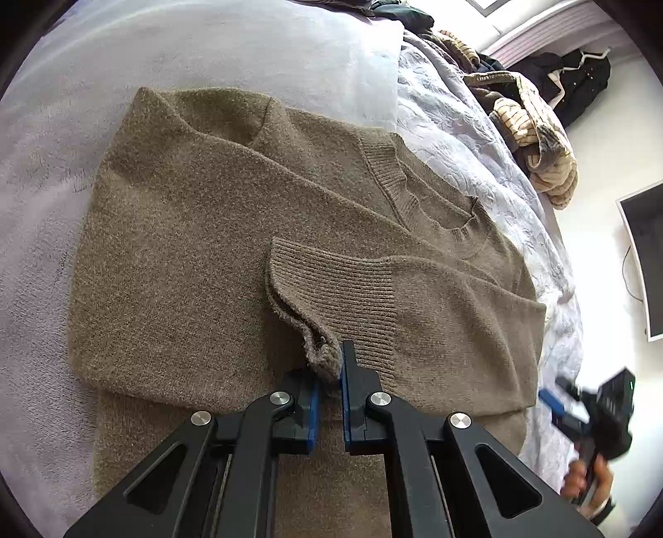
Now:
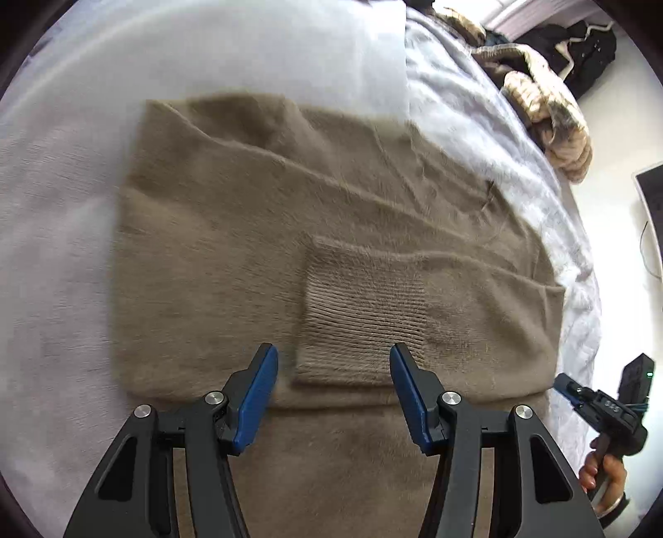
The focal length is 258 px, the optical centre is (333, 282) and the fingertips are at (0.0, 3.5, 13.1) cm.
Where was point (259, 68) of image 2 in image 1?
[252, 69]
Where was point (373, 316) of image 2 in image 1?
[336, 323]
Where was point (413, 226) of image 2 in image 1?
[391, 236]
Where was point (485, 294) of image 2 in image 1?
[460, 303]
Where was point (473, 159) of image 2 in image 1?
[458, 176]
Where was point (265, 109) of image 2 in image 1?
[251, 107]
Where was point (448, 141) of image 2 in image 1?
[434, 156]
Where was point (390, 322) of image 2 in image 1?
[353, 330]
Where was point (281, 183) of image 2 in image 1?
[258, 180]
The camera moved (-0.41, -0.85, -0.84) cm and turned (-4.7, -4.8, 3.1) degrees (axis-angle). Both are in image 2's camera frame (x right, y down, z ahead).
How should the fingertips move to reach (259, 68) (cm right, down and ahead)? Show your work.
Match in image 1: (252, 69)
Lens distortion: too large to triangulate
Estimated depth ≈ 14.3 cm
Right of the camera ≈ -5.8 cm
Down from the camera ≈ -16.7 cm
Offset = (right, down, depth) - fingertips = (-5.8, -16.7, 14.3) - (0.0, 3.5, 13.1) = (-5.8, -20.2, 1.2) cm
If I closed now, would that point be between the fingertips? no
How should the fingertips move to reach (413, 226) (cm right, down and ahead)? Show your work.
Match in image 1: (391, 236)
Lens distortion: small
With the camera's turn undone = (391, 236) rotated by (4.7, 4.8, -3.1) degrees = (412, 209)
Parallax in y = 209 - 226 = -17 px
Pixels from centre = 209 - 282 = -73 px
Depth = (focal length × move down - pixels from centre × move ahead) / parallax = (258 × (-0.85) - (-73) × (-0.84)) / (-17) = (-219.3 - 61.32) / (-17) = -280.62 / (-17) = 16.5 cm
Right of the camera ≈ 5.4 cm
Down from the camera ≈ -3.7 cm
Offset = (right, down, depth) - fingertips = (5.4, -3.7, 16.5) - (0.0, 3.5, 13.1) = (5.4, -7.2, 3.4) cm
If I closed now, would that point be between the fingertips? no
